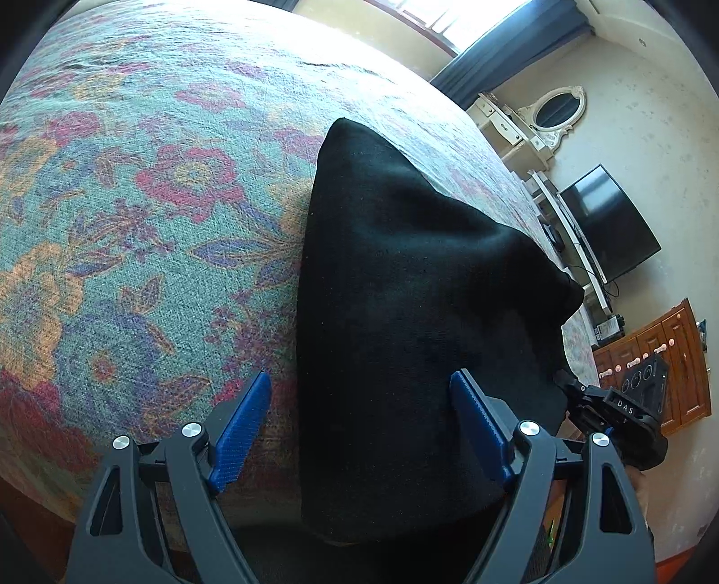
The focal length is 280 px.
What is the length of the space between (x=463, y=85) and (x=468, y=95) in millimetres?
120

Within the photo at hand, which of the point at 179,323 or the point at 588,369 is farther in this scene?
the point at 588,369

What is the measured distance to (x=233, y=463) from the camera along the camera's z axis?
2.61 inches

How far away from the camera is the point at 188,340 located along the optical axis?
9.1 centimetres

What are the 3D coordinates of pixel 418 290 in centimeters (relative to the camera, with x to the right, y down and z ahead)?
(2.9, -0.5, 13.5)

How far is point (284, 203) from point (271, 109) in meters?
0.129

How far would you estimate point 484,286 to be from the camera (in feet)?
0.541

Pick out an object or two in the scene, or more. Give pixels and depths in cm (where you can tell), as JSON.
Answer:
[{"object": "wooden cabinet", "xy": [669, 357]}, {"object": "TV", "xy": [607, 225]}, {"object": "floral bedspread", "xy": [135, 225], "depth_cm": 9.3}]

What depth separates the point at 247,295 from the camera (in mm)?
115

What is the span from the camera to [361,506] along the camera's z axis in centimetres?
8.2

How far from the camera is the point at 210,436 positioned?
0.065m

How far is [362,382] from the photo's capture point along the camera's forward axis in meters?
0.104

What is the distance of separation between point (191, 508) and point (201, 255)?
0.101m

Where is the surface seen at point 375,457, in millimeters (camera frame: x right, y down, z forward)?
(6, 59, 93)

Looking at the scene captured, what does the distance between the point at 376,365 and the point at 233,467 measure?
0.217ft

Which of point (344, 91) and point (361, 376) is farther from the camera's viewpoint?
point (344, 91)

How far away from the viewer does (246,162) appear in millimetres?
150

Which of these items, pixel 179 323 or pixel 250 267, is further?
pixel 250 267
